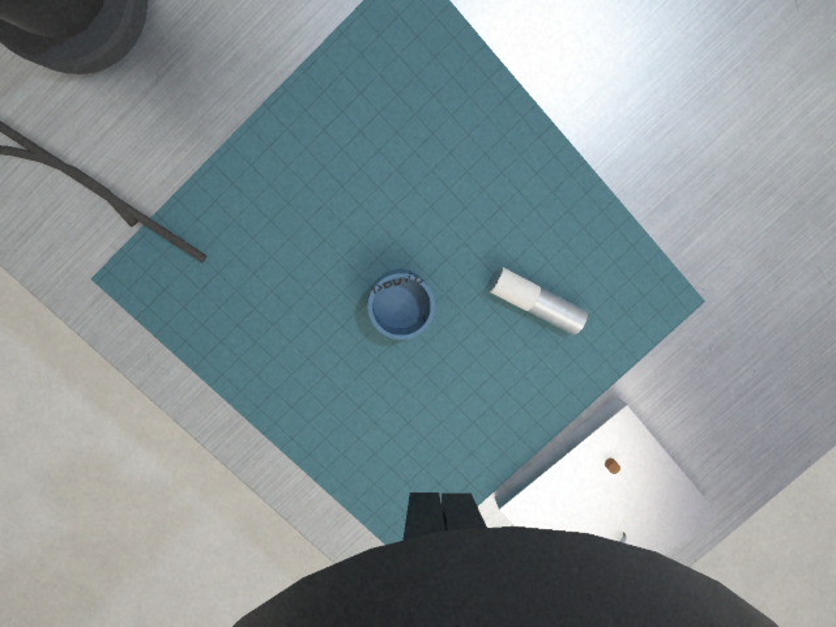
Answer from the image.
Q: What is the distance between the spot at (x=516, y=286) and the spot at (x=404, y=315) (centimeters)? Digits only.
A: 7.5
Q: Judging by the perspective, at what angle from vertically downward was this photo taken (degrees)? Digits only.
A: 12
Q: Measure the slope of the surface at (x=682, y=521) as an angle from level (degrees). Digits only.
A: 0
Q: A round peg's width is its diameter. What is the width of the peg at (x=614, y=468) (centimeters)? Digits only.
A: 0.8
